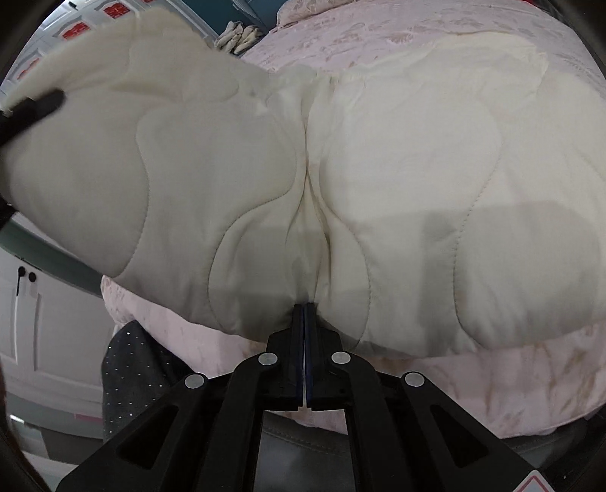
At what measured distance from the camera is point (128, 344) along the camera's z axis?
0.24 metres

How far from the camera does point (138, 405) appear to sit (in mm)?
171

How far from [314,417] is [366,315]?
0.291ft

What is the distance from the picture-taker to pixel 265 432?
17.4cm

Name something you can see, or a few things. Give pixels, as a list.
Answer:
- cream quilted cover (417, 171)

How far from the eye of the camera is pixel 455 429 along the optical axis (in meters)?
0.04

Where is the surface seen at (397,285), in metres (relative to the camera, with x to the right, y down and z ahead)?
(0.042, 0.014, 0.098)

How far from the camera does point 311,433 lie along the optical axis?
155 millimetres

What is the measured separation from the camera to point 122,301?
318 mm

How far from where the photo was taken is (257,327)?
0.395 ft

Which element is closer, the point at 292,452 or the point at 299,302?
the point at 299,302

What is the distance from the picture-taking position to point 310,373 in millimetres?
74

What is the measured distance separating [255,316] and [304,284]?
3.1 centimetres

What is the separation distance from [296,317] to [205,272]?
0.05 m

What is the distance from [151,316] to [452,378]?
1.089ft

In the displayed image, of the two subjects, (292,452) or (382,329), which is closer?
(382,329)

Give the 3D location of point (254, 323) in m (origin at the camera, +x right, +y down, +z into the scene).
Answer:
(-0.026, 0.036, 0.118)

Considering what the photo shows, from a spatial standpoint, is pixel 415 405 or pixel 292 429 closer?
pixel 415 405
